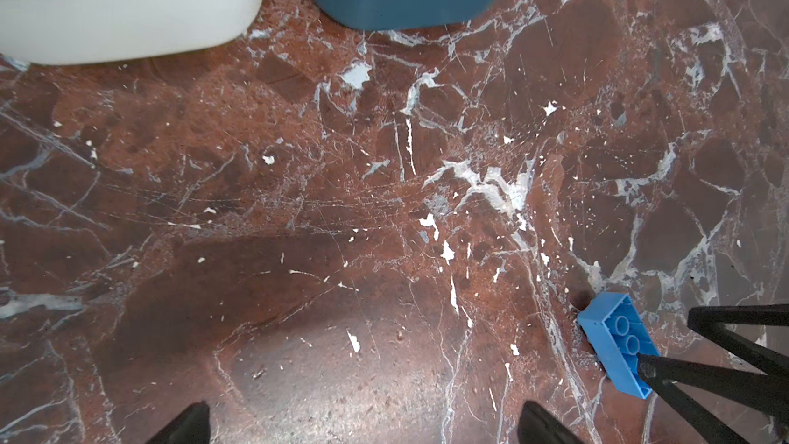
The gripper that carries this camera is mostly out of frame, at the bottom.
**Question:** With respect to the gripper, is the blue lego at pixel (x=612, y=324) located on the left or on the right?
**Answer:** Right, judging by the image.

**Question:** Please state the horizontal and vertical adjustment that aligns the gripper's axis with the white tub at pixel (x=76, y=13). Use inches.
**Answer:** You'd move 4.3 in to the left and 4.2 in up.

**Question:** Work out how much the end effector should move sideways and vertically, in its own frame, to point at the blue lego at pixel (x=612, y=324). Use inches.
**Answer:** To line the gripper up with the blue lego at pixel (x=612, y=324) in its own frame, it should move 7.0 in to the right and 2.3 in down.

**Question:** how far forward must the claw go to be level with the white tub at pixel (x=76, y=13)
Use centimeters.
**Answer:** 8.5 cm.

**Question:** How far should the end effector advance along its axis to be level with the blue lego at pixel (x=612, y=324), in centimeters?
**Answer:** I'd say 10.9 cm.

